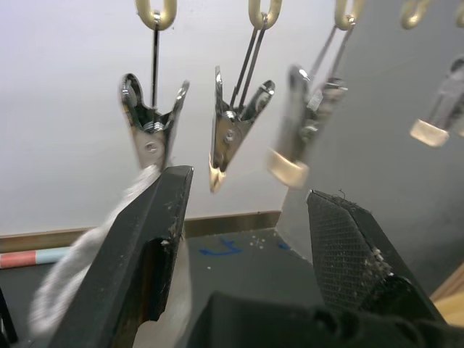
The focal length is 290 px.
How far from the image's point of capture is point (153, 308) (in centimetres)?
6.8

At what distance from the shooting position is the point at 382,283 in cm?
6.4

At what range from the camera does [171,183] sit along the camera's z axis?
3.18 inches

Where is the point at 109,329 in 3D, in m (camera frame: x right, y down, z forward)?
(-0.028, 0.036, 0.065)

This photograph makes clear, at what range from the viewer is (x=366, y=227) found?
0.076 metres

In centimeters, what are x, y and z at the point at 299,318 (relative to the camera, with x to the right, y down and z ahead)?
(1.3, 2.7, 5.2)

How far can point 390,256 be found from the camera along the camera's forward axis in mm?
67

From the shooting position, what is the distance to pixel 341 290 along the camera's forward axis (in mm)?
77

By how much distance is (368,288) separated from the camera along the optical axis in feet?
0.221

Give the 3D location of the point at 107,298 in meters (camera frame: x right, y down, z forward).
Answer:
(-0.031, 0.031, 0.070)

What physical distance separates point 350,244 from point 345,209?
0.012 m

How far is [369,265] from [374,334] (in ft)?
0.064

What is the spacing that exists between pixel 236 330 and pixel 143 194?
0.044 meters

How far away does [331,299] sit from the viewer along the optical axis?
0.265 ft

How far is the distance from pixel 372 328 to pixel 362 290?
18 millimetres

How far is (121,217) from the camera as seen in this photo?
0.235 feet

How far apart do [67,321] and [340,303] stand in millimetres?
70
